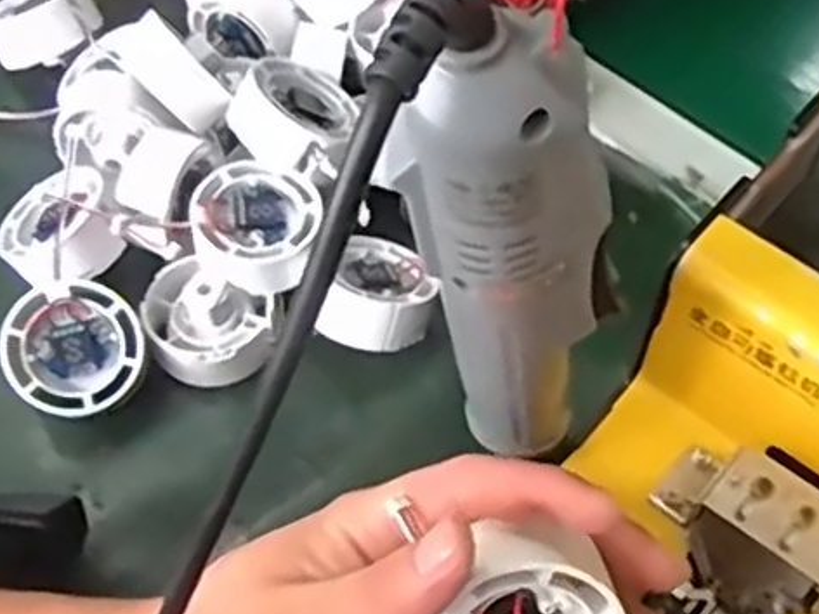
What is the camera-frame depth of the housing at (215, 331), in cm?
43.9
